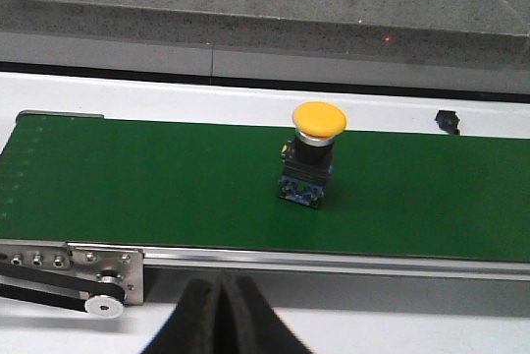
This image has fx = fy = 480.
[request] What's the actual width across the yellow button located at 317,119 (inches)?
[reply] 1.4 inches
